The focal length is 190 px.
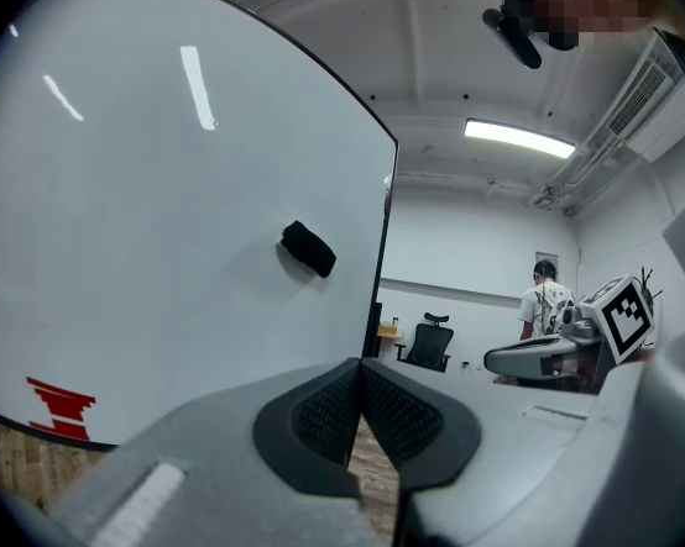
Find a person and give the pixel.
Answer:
[545,306]

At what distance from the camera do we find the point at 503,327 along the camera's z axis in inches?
86.03

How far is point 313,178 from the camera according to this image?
371 millimetres

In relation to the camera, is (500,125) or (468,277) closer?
(500,125)

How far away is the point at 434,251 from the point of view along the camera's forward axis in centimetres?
273.6

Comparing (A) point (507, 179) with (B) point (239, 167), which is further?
(A) point (507, 179)

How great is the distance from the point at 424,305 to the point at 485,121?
8.110ft

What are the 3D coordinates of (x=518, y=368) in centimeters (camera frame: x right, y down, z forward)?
(18.7, 10.6, 13.9)

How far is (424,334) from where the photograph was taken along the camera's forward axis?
2414 mm

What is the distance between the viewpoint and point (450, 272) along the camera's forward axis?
260.5 cm

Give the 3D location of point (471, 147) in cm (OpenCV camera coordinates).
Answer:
(181.1, -180.9, 197.6)

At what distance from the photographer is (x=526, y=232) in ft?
7.37

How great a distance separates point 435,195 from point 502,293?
1967mm

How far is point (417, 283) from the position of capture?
9.023 ft

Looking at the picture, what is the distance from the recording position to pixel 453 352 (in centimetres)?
239.9

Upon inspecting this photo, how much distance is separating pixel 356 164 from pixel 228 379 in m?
0.56

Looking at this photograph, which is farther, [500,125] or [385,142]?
[500,125]

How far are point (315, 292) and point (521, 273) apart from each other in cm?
340.0
